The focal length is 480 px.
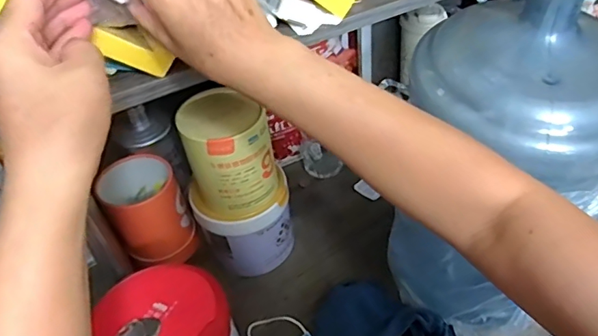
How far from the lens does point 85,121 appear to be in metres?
0.294

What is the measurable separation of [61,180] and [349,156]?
0.579 ft

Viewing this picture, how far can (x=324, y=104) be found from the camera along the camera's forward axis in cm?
34.7

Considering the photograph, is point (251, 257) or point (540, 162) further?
point (251, 257)

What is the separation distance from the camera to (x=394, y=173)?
34.1 cm

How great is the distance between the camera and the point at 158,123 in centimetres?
73.7

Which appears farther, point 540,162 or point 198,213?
point 198,213

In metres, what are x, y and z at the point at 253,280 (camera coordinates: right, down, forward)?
(-0.063, 0.168, 0.738)

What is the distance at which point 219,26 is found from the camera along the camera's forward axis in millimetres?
335

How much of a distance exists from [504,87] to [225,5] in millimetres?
242

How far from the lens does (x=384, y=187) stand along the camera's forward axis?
349mm

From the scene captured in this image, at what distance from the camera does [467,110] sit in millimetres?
416

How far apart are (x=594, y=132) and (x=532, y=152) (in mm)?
60

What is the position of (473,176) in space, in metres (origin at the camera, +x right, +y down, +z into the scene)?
(0.120, 0.006, 0.315)

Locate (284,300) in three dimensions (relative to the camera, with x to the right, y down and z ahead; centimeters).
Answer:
(-1.8, 19.4, 71.5)

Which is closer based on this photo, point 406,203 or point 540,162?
point 406,203

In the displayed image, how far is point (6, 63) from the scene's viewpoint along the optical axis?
283 millimetres

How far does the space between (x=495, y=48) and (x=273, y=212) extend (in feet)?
1.209

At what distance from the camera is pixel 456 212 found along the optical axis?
1.062 feet

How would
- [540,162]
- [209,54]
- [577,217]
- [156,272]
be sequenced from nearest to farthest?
[577,217]
[209,54]
[540,162]
[156,272]

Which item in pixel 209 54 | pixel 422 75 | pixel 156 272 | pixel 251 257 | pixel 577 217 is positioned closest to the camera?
pixel 577 217

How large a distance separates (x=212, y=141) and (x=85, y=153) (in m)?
0.263

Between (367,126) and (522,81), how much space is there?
0.167 metres
